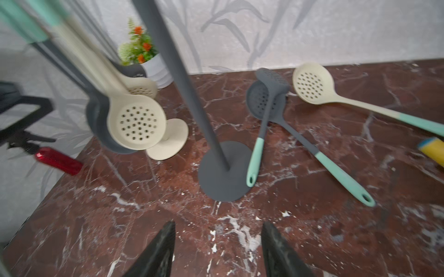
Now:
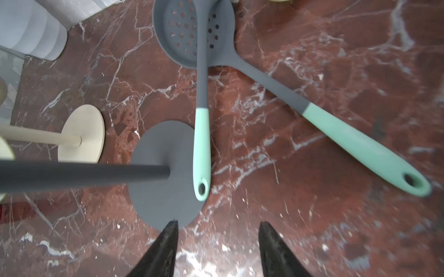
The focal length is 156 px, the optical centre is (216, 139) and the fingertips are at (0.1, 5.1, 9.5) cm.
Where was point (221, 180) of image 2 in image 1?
[262, 180]
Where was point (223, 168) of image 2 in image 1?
[264, 174]
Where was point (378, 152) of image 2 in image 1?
[351, 181]
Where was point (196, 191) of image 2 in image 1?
[247, 180]
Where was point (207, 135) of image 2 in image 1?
[260, 152]
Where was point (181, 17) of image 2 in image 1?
[258, 94]
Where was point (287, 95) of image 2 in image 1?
[308, 145]
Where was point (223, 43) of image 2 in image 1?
[276, 112]
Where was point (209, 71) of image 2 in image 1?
[267, 123]
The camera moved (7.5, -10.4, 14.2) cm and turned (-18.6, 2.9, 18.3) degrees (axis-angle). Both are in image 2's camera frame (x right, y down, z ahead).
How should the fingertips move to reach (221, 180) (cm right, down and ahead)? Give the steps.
In image 1: (262, 180)
Lens distortion: small
Corrected for the turn = (262, 180) rotated by (18.6, -2.9, -18.3) degrees = (255, 114)
Disparity in y = 114 - 180 = -66 px
Pixels from centre = 114 - 139 = -25 px
Depth = (focal length * move down - pixels from centre * move ahead) / disparity = (156 * (-10.4) - (-25) * 14.2) / (-66) = (-1622.4 - (-355)) / (-66) = -1267.4 / (-66) = 19.2 cm
Right of the camera ≈ 0.6 cm
Down from the camera ≈ 4.7 cm
From the fingertips = (right, down, depth) - fingertips = (0.6, 4.7, 19.2) - (0.1, 5.1, 9.5) = (0.5, -0.4, 9.7) cm
Would closing now pinch that exact spot? no
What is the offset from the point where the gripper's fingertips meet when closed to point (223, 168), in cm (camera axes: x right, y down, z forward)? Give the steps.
In image 1: (264, 174)
Lens distortion: small
Corrected for the turn = (264, 174) rotated by (18.6, -2.9, -18.3) degrees = (256, 108)
Disparity in y = 108 - 168 = -60 px
Pixels from centre = 108 - 139 = -31 px
Depth = (focal length * move down - pixels from centre * move ahead) / disparity = (156 * (-10.4) - (-31) * 14.2) / (-60) = (-1622.4 - (-440.2)) / (-60) = -1182.2 / (-60) = 19.7 cm
Right of the camera ≈ 0.8 cm
Down from the camera ≈ 3.4 cm
From the fingertips = (right, down, depth) - fingertips = (0.8, 3.4, 19.7) - (0.1, 5.1, 9.5) = (0.7, -1.7, 10.2) cm
Would closing now pinch that exact spot? no
